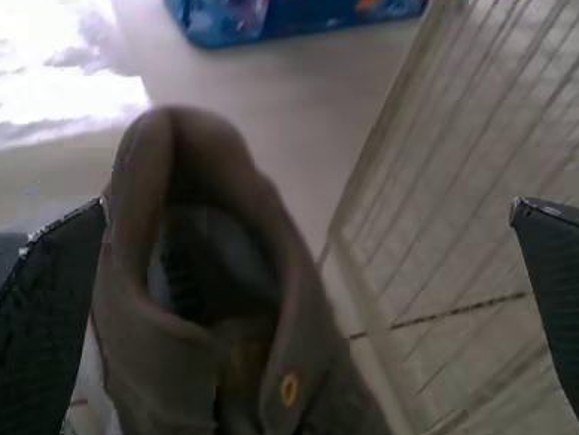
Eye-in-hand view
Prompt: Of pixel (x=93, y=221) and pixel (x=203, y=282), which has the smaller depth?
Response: pixel (x=93, y=221)

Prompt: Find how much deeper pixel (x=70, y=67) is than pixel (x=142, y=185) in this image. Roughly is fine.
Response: 5 in

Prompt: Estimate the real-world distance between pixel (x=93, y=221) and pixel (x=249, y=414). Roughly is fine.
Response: 4 in

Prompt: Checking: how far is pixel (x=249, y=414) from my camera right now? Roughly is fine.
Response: 7 in

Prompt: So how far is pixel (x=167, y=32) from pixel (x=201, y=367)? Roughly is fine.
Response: 10 in

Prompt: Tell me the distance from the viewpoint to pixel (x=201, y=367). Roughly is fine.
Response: 6 in

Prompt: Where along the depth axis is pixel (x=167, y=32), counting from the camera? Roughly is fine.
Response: 14 in

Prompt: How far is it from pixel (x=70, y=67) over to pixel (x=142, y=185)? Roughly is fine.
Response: 7 in

